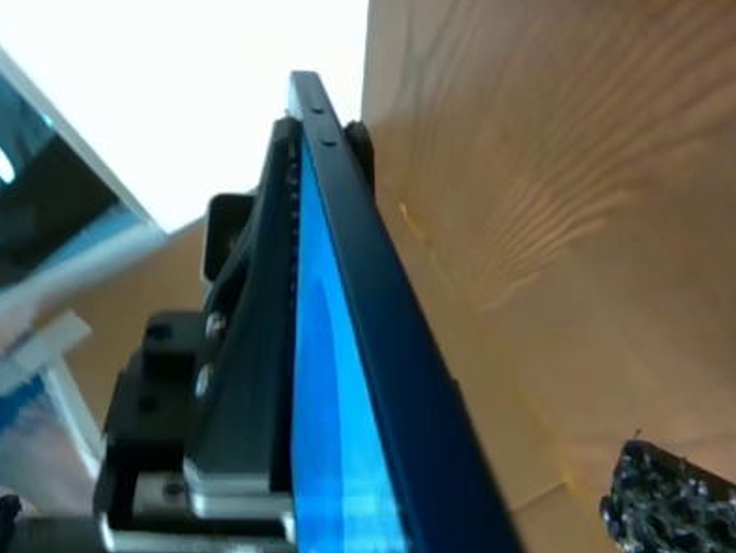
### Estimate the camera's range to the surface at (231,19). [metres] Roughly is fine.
about 0.59 metres

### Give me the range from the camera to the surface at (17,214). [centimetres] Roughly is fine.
about 87 centimetres

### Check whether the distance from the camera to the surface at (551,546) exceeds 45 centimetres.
yes

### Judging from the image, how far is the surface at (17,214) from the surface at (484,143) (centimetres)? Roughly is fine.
about 70 centimetres

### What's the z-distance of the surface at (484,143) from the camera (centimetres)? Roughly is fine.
about 61 centimetres

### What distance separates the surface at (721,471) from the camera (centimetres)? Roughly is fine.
about 53 centimetres

